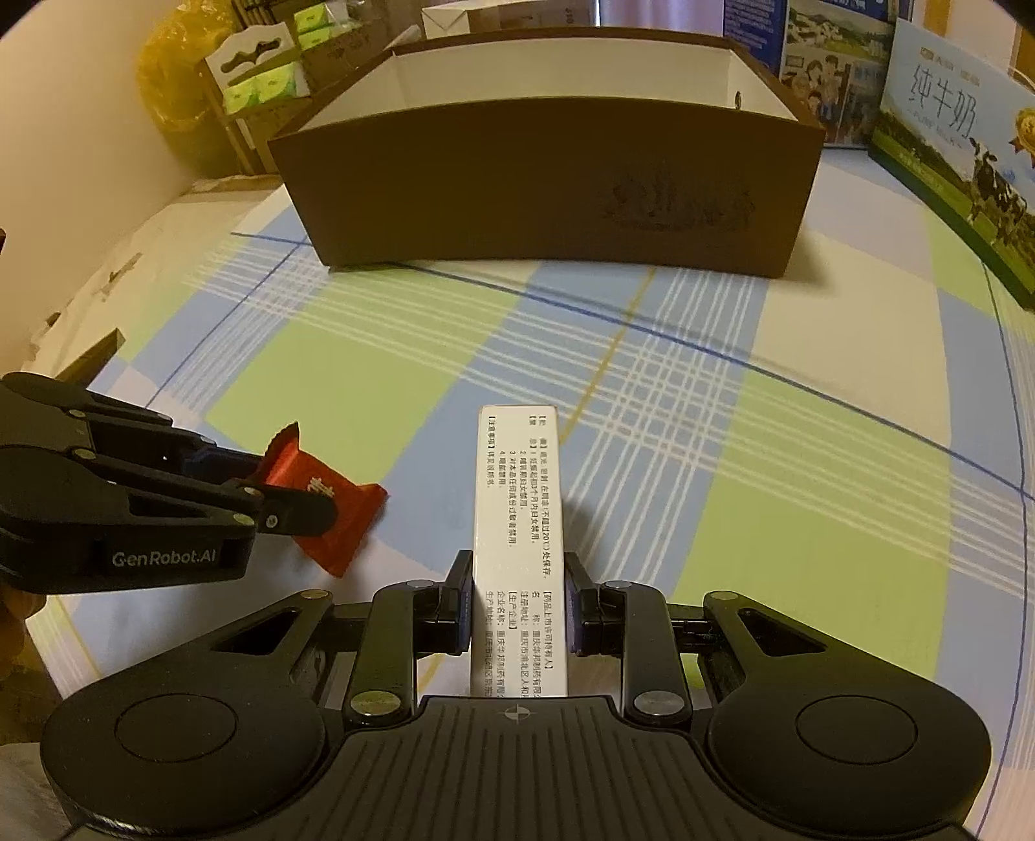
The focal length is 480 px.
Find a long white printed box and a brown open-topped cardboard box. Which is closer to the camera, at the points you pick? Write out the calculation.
Long white printed box: at (519, 646), depth ≈ 11.3 cm
Brown open-topped cardboard box: at (562, 144), depth ≈ 23.0 cm
Depths: 11.3 < 23.0
Closer to the camera: long white printed box
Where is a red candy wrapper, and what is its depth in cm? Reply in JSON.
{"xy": [285, 465], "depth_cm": 18.1}
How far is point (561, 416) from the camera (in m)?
0.246
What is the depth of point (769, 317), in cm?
26.7
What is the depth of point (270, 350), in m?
0.300
